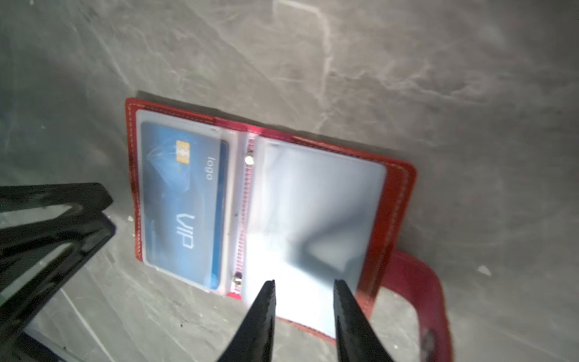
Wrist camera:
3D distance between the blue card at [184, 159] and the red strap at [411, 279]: 13.1 cm
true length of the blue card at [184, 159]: 8.7 cm
